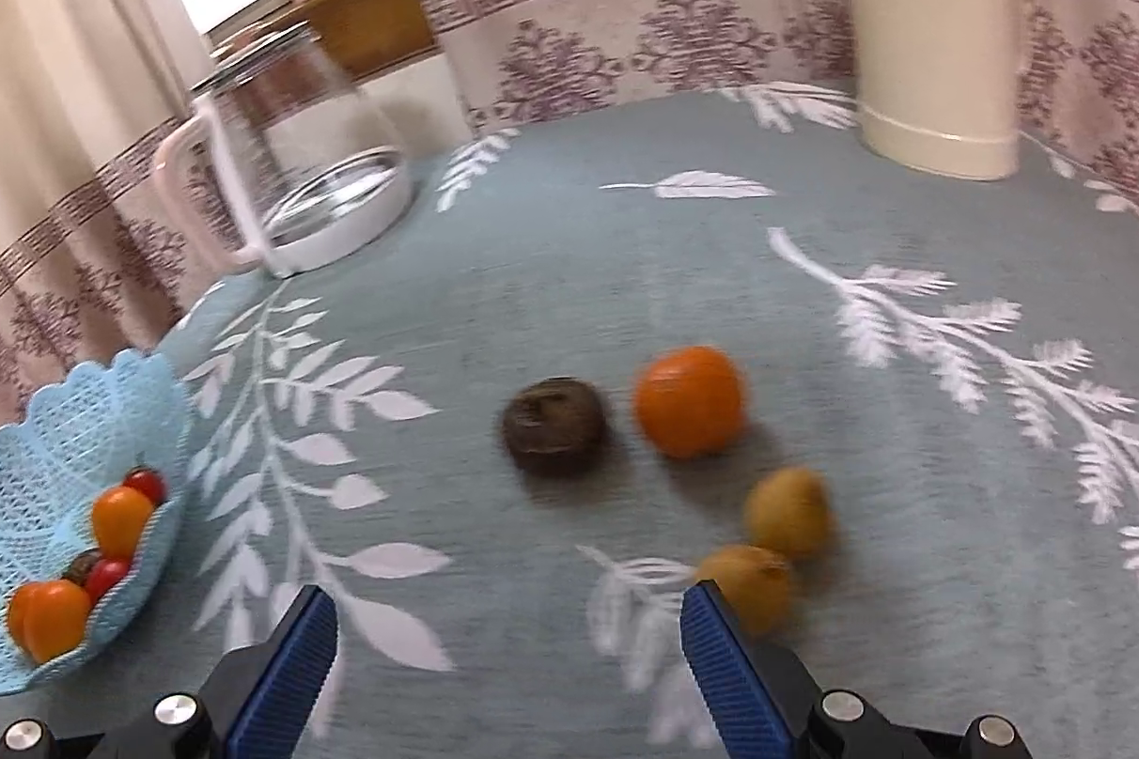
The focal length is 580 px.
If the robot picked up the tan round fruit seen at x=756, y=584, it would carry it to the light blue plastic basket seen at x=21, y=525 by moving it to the left in the frame.
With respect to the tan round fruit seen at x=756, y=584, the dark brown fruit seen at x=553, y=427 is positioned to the left in the frame.
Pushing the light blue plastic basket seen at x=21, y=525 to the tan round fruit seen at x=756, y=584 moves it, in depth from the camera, closer
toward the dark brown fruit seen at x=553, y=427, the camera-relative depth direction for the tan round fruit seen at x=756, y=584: farther
